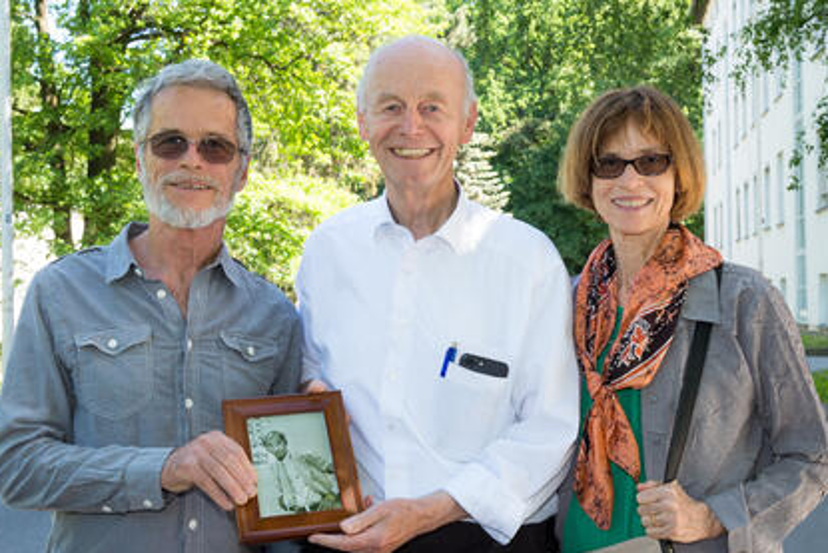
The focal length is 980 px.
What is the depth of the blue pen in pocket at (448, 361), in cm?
287.1
